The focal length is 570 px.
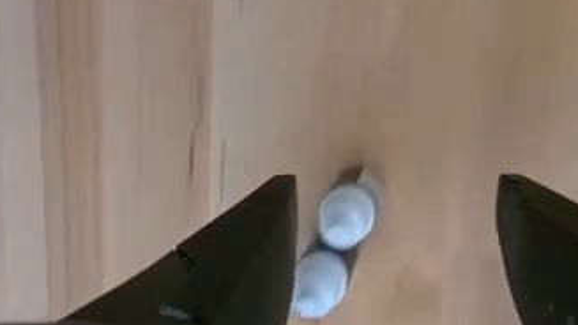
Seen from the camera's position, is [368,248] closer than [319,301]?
No

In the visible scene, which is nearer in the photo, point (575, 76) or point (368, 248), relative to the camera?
point (575, 76)

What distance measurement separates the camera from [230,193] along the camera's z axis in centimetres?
22.7

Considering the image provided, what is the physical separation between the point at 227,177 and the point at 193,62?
45 mm

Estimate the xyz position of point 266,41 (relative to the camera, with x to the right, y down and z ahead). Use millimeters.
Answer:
(-8, -45, 212)

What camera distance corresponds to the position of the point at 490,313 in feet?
0.700

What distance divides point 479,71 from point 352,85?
0.046 metres

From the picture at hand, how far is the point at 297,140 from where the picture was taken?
0.711ft

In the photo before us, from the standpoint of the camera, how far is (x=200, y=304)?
0.064m

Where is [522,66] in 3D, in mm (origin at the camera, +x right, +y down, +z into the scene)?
(82, -34, 192)

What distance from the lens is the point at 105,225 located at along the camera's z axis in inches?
9.55

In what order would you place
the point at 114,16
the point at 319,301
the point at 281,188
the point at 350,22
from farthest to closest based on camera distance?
1. the point at 114,16
2. the point at 350,22
3. the point at 319,301
4. the point at 281,188

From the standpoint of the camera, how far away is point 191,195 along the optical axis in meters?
0.231

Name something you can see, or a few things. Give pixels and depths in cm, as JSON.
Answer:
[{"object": "caps", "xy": [343, 214], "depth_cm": 17.7}]

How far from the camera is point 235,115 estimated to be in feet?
0.723

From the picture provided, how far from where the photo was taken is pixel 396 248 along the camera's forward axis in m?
0.216

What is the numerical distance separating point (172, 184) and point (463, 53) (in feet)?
0.399

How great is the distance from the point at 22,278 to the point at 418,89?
18.1cm
